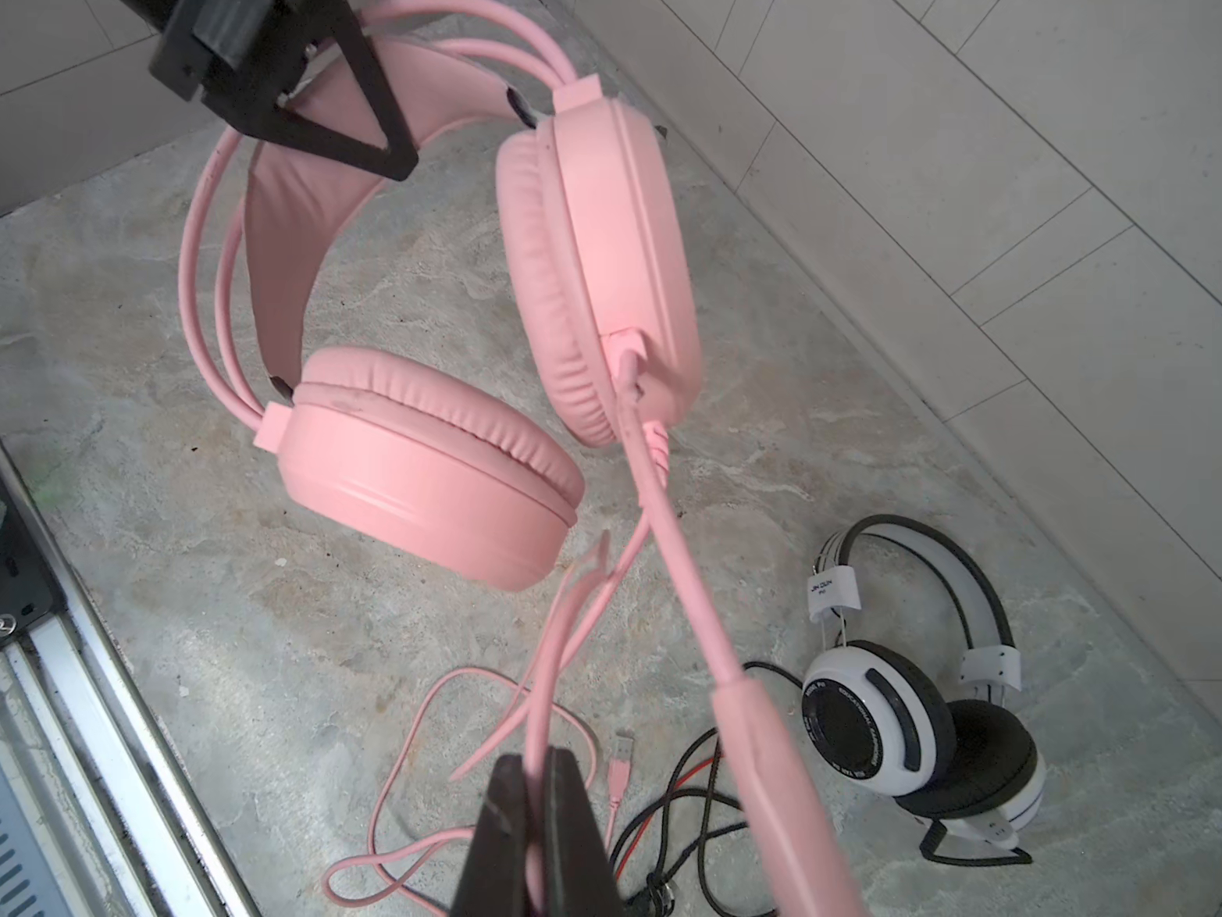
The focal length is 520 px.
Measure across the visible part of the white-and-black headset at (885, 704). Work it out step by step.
Physical size ≈ 18.1 cm
Edge pixels: (804, 723), (1020, 673)
Apparent size = √((1020 − 804)² + (723 − 673)²) = 222 px
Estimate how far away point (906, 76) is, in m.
0.438
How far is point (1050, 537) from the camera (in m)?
0.537
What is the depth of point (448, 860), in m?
0.391
